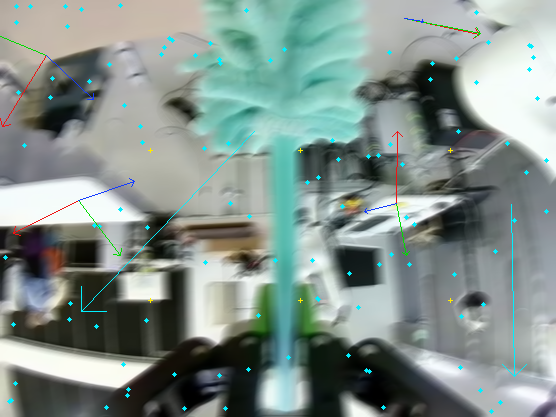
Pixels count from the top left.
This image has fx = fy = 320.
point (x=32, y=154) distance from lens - 2.39 metres
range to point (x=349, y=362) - 0.10 metres
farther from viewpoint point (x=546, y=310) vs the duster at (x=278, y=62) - Point (x=546, y=310)
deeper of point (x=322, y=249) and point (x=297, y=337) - Point (x=322, y=249)
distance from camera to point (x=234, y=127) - 0.11 metres
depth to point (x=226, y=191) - 1.68 metres
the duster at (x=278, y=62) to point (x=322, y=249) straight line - 1.67 metres
